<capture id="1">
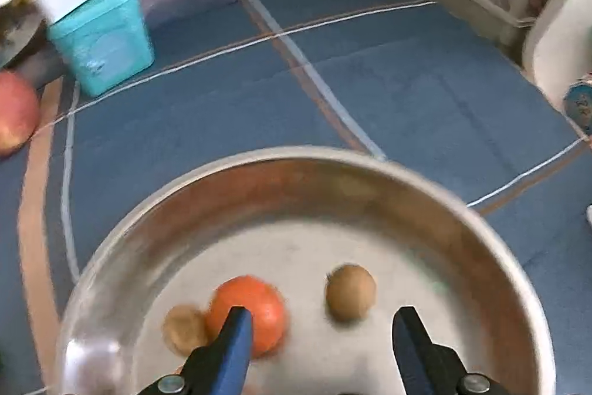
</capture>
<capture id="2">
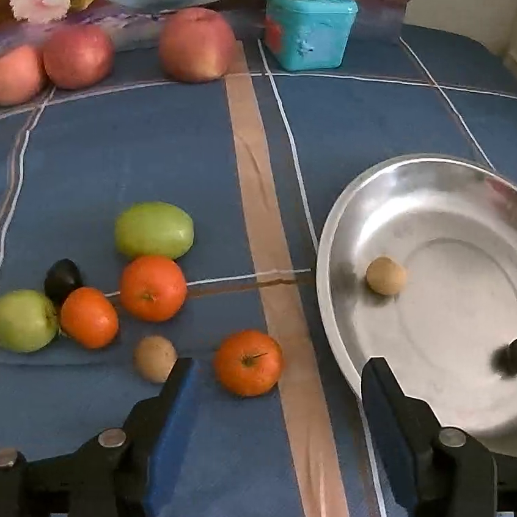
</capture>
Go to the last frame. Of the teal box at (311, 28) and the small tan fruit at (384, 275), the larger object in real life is the teal box.
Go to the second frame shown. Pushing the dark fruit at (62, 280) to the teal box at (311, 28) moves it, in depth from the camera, farther
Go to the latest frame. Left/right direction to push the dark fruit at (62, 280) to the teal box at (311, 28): right.
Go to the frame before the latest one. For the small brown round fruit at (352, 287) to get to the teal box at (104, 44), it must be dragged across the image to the left.
